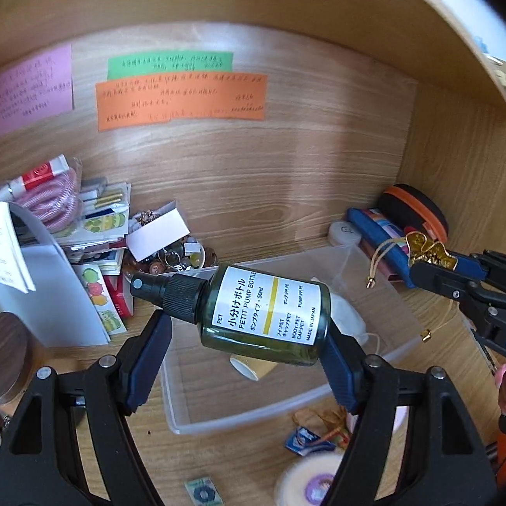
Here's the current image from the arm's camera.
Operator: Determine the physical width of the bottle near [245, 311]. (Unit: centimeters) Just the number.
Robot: 3.7
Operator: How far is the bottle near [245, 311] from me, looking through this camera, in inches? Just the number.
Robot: 3.5
